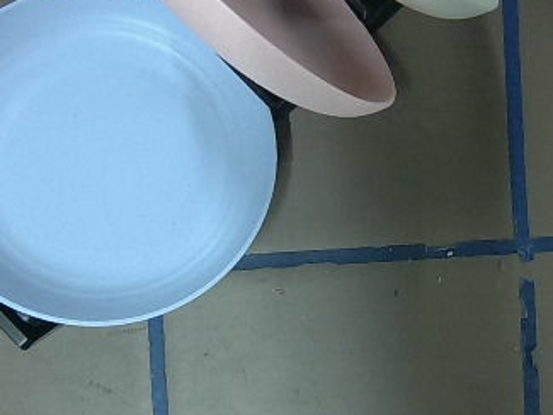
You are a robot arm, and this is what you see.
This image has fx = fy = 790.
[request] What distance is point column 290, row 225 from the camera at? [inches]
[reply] About 20.2 in from the camera.
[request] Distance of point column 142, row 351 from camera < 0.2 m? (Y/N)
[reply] N.
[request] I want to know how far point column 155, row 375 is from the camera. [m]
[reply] The camera is 0.520 m from point column 155, row 375.
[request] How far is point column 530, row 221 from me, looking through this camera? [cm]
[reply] Close to 50.8 cm.
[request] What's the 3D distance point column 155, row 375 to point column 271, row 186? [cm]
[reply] Approximately 15.4 cm.
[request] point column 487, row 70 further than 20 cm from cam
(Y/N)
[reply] Y.
